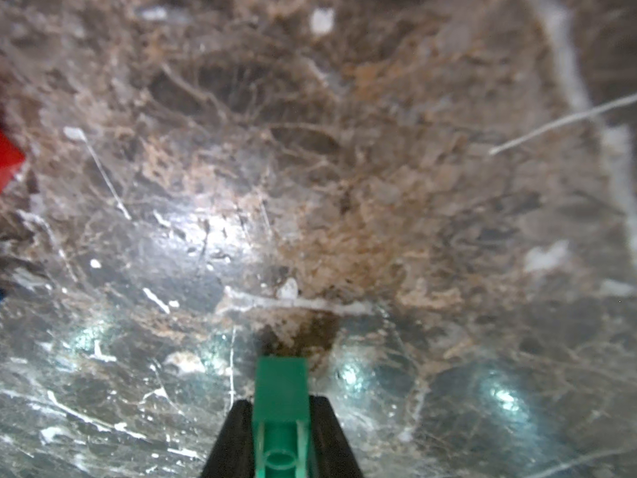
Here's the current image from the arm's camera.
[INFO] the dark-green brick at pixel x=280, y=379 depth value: 87 mm
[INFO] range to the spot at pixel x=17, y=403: 125 mm
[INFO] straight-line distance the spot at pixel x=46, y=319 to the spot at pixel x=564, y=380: 168 mm
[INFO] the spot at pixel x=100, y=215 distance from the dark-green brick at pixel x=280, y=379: 67 mm
